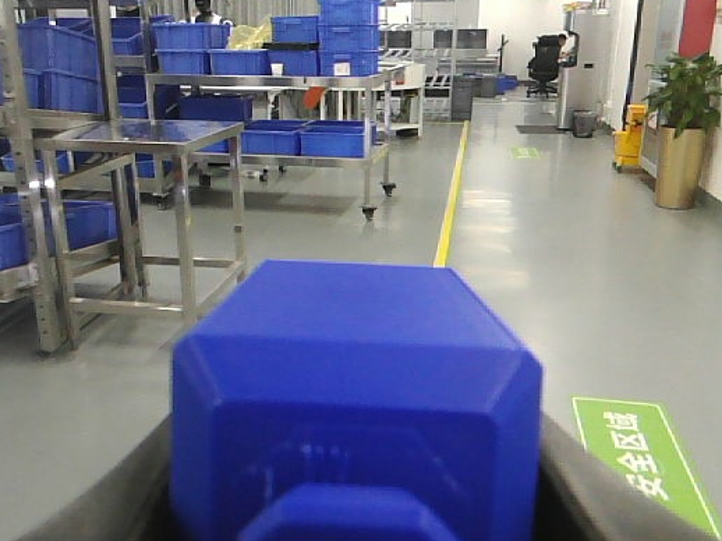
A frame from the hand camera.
does the camera sit more than 0.2 meters from the bright-blue block at pixel <356, 434>
(yes/no) no
Tell me the distance from the camera to the stainless-steel rack at pixel <24, 169>. Depth: 2.25 meters.
Depth reading at the spot at pixel <159, 480>? It's about 0.09 meters away.
Give the depth of the spot at pixel <429, 297> relative to the camera. The camera is 0.11 meters from the spot at pixel <429, 297>.
Which one is farther, camera-wise: the spot at pixel <120, 342> or the spot at pixel <78, 142>? It's the spot at pixel <120, 342>.
